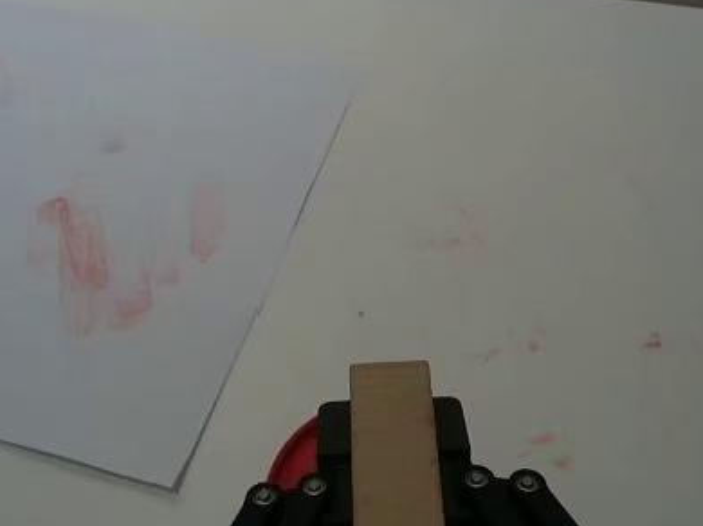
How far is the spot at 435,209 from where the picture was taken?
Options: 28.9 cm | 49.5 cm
28.9 cm
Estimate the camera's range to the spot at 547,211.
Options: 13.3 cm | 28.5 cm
28.5 cm
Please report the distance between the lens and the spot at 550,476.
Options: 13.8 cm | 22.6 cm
22.6 cm
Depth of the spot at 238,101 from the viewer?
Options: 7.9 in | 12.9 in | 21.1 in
12.9 in
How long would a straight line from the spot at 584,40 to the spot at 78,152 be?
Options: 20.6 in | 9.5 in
9.5 in
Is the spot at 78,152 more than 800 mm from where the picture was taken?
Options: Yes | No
No
